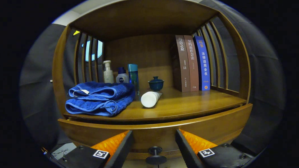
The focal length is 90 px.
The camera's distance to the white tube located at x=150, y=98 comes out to 20.2 cm.
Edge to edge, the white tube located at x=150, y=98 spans 3.6 cm.
